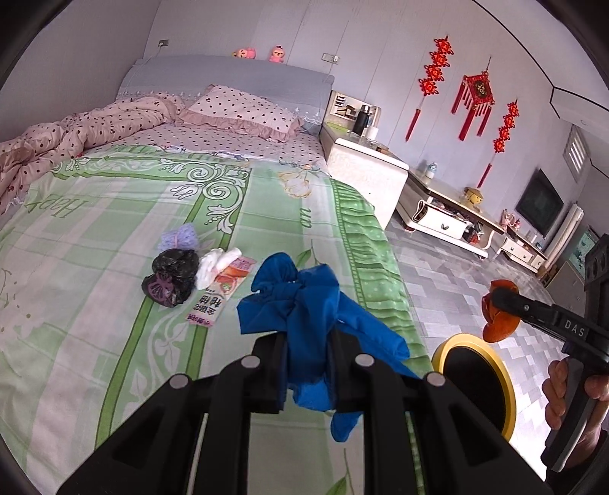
Query: Would you say the spot at (190, 216) lies more than 1 foot from where the camera is?
Result: Yep
Query: Which sits in front relative to the camera, the spot at (371, 84) or the spot at (263, 82)? Use a full sentence.
Result: For the spot at (371, 84) versus the spot at (263, 82), closer to the camera is the spot at (263, 82).
Query: I need to know which of the spot at (414, 260) and the spot at (200, 397) is farther from the camera. Use a full sentence.
Result: Looking at the spot at (414, 260) and the spot at (200, 397), the one further back is the spot at (414, 260).
Query: Looking at this photo, what's the depth of the spot at (453, 309)? Use a full sentence.
Result: The spot at (453, 309) sits 4.2 feet from the camera.
Query: What's the camera's distance to the spot at (415, 320)? Use a full sentence.
Result: From the lens, the spot at (415, 320) is about 3.6 feet away.
Query: How distant is the spot at (415, 320) from the spot at (190, 216)? Use a full sentence.
Result: The spot at (415, 320) lies at a distance from the spot at (190, 216) of about 3.7 feet.
